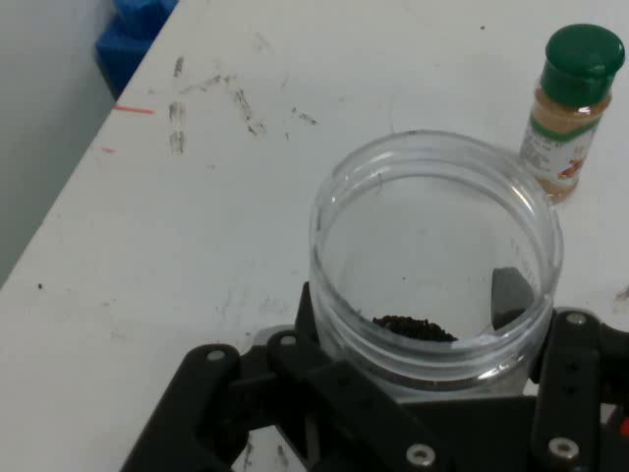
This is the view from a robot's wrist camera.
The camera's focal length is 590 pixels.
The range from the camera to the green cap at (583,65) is 27.9 cm.
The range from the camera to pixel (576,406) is 10.6 cm.
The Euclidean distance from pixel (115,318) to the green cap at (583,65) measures 27.4 cm.
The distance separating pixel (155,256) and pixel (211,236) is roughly 3.5 cm.
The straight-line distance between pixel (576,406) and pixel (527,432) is 1.0 cm.
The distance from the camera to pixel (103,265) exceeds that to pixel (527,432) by 24.9 cm.
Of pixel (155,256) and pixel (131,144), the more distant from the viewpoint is pixel (131,144).
